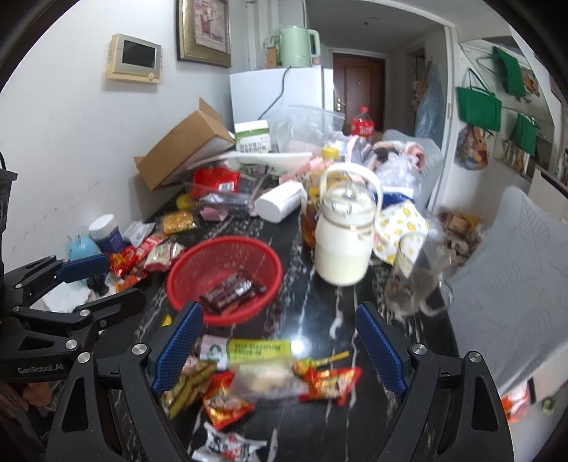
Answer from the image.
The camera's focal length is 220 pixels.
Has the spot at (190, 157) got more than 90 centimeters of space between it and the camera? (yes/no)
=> No
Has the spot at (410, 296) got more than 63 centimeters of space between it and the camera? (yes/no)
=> No
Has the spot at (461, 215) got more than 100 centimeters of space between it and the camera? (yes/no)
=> Yes
